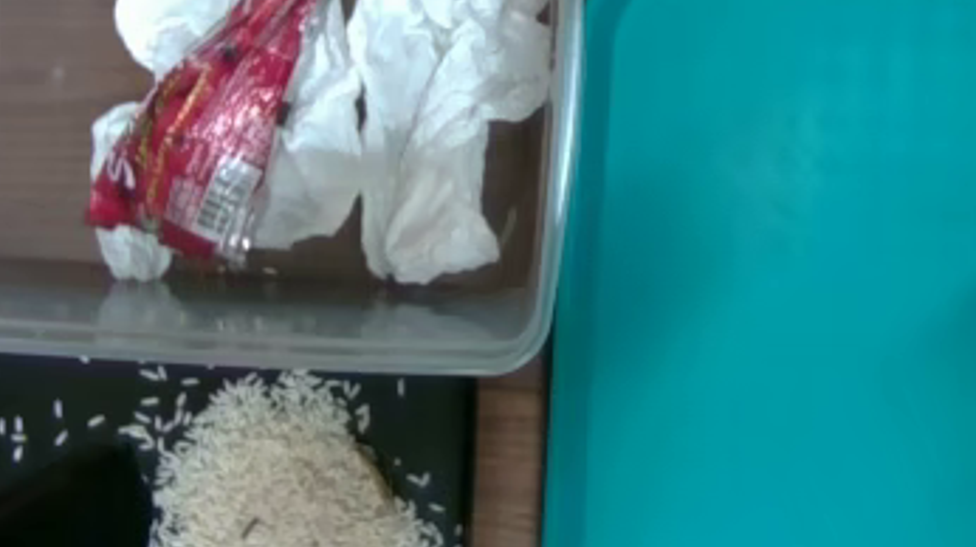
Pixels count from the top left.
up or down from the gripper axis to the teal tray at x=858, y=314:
down
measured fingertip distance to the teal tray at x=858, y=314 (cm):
30.6
